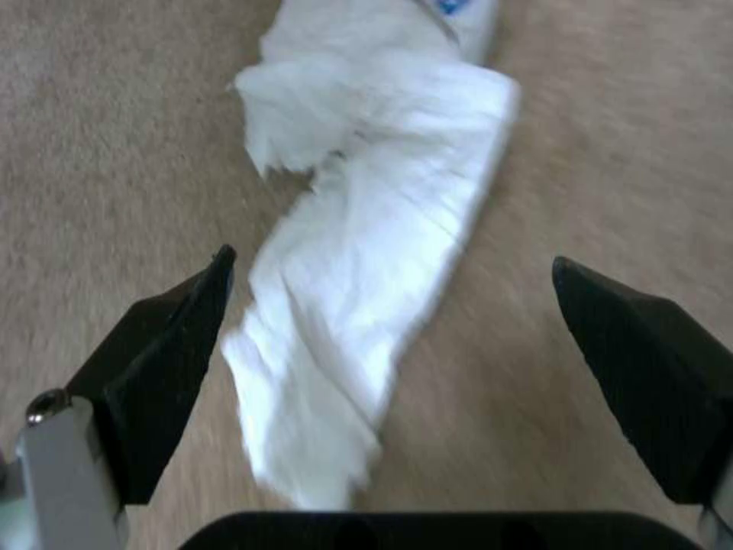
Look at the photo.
is the surface at [231, 406] closer than 10 centimeters to the camera
Answer yes or no. Answer: No.
please estimate depth for the tissue at pixel [366, 290]
[cm] A rough figure will do. Digits only. Answer: 17
nearer the camera? the surface at [668, 386] or the surface at [387, 386] Answer: surface at [668, 386]
depth check: the surface at [162, 340] vs the surface at [385, 66], which is farther Answer: surface at [385, 66]
Depth of the surface at [555, 232] from the viewer (cm)? A rough figure will do. Digits only. Answer: 19
